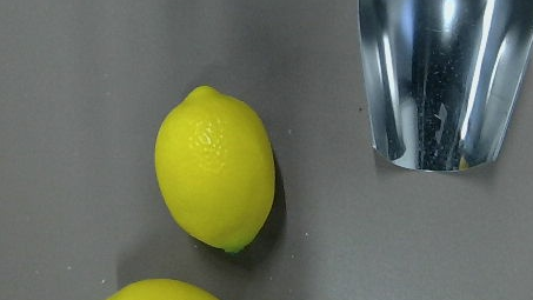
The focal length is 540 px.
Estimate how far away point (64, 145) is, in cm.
35.6
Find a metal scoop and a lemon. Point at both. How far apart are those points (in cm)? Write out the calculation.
Metal scoop: pixel (450, 6), depth ≈ 29.3 cm
Lemon: pixel (214, 159), depth ≈ 28.1 cm
Gap across the image ≈ 14.9 cm
Depth gap = 29.3 - 28.1 = 1.2 cm
Straight-line distance = √(gap across the image² + depth gap²) = √(14.9² + 1.2²) = 14.9 cm
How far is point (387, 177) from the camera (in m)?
0.333
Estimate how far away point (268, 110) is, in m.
0.342
